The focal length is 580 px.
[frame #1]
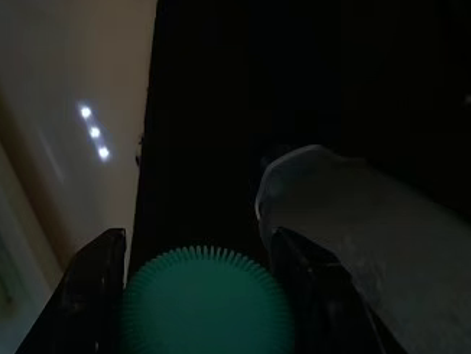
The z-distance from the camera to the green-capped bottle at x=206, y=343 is 0.088 metres.
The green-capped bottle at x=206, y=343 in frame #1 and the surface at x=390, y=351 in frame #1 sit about 0.027 metres from each other.
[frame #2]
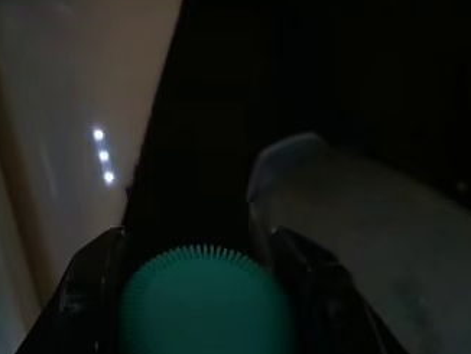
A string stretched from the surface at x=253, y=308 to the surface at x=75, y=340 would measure 0.030 metres.
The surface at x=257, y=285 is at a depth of 0.094 metres.
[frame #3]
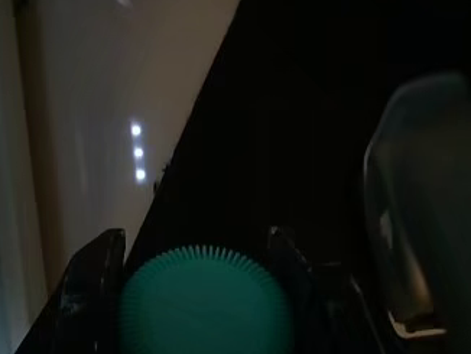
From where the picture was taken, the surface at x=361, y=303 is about 0.084 metres away.
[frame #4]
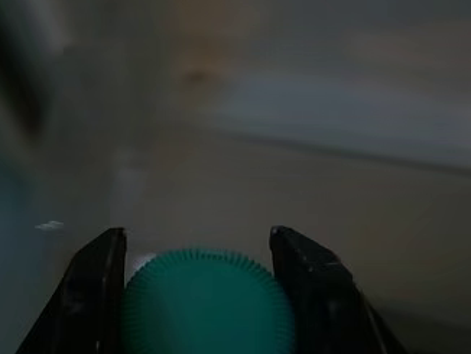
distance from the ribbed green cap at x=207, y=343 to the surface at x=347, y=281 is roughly 0.023 metres
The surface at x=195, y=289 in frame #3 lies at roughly 0.090 metres from the camera.
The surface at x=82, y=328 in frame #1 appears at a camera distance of 0.079 metres.
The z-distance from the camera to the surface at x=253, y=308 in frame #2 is 0.091 metres.
